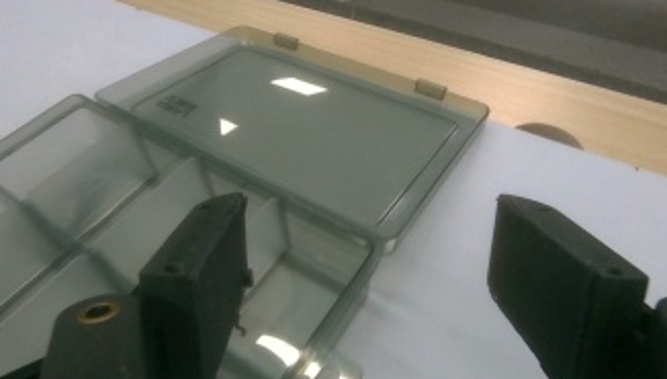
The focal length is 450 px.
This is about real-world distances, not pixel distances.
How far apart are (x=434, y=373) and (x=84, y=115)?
0.743 ft

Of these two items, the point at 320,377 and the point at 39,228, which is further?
the point at 39,228

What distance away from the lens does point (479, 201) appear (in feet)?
0.795

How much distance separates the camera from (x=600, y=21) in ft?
5.128

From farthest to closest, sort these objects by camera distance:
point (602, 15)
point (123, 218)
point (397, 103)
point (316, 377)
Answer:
point (602, 15)
point (397, 103)
point (123, 218)
point (316, 377)

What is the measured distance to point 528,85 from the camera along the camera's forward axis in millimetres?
336

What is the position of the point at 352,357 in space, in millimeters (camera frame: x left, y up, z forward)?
(-8, -72, 190)

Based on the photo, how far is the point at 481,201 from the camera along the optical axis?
242 mm

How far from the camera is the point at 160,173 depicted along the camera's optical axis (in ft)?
0.842

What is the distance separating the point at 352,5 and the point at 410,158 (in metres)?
1.577

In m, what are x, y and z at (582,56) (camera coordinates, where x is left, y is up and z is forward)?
(-0.800, 0.428, 1.437)

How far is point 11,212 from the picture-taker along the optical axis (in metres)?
0.192

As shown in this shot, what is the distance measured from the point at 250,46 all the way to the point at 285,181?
136mm

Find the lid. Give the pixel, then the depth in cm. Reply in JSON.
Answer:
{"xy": [305, 128], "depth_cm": 28.1}

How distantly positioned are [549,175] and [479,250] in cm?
6.9

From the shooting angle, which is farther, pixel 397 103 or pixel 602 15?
pixel 602 15

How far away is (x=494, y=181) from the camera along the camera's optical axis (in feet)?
0.823

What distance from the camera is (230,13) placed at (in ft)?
1.390
